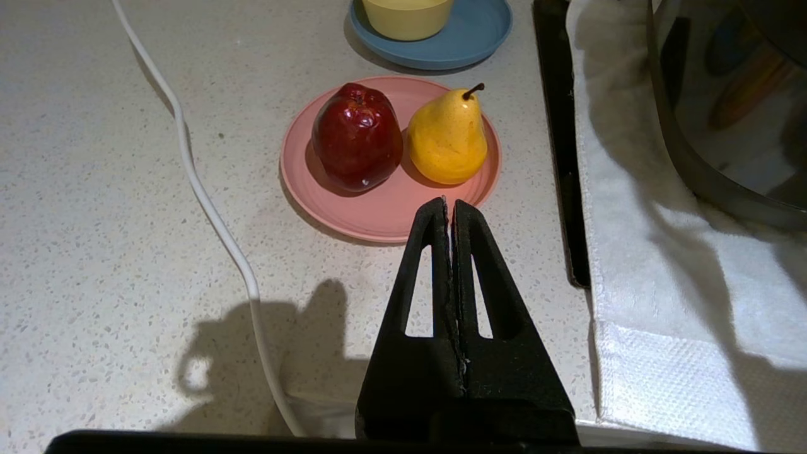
Is the apple near (357, 140) less than 1 inch wide? Format: JSON
Answer: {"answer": false}
Image question: is the white cloth near (698, 275) up or down from the apple near (357, 140)? Format: JSON
Answer: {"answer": "down"}
Is the pear near (446, 133) narrow enough to fit between fingers that open to 4.2 inches? Format: JSON
Answer: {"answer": true}
Getting the pear near (446, 133) to the white cloth near (698, 275) means moving it which way on screen, right or left? Format: JSON
Answer: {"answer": "right"}
Taking the white cloth near (698, 275) as the fixed target, in which direction, right or left, must the apple near (357, 140) travel within the frame? Format: JSON
Answer: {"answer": "right"}
Compared with the pink plate near (371, 215), which side is the white cloth near (698, 275) on in the image, left or right? Format: JSON
Answer: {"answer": "right"}
Considering only the image's vertical axis, to reach the apple near (357, 140), which way does the pink plate near (371, 215) need to move? Format: JSON
Answer: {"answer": "up"}
Tell me whether the pear near (446, 133) needs to go down or up in the image to reach the white cloth near (698, 275). Format: JSON
Answer: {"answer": "down"}
